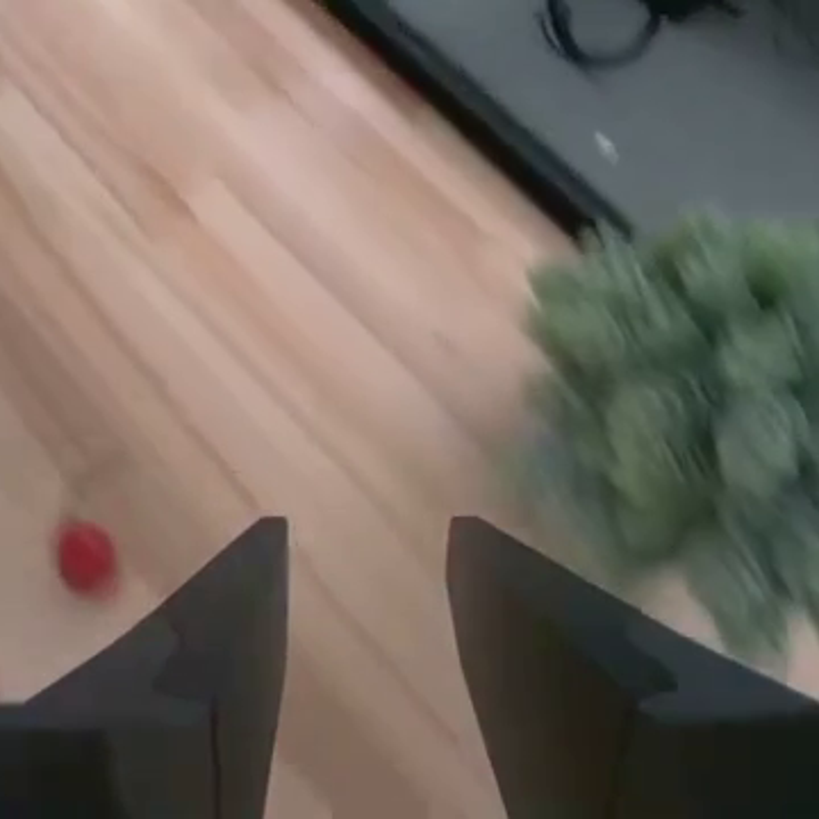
Quick check: the small red berry at pixel 83,544 wider than 4 cm?
A. Yes
B. No
Answer: B.
Could you estimate how far the small red berry at pixel 83,544 is from the camera?
A. 24.9 cm
B. 37.2 cm
C. 16.6 cm
Answer: A.
